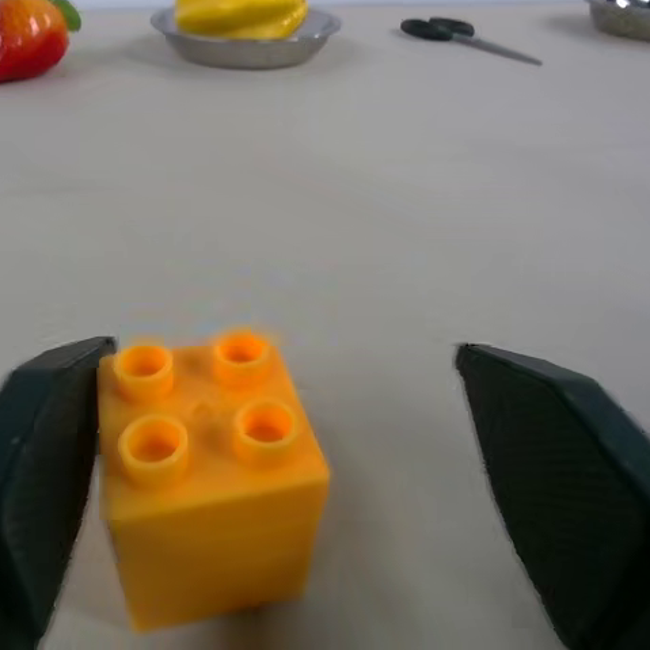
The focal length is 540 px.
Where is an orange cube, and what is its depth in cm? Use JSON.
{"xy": [216, 481], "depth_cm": 8.1}
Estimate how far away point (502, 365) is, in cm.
8.6
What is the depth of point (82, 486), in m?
0.087
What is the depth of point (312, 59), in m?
0.417
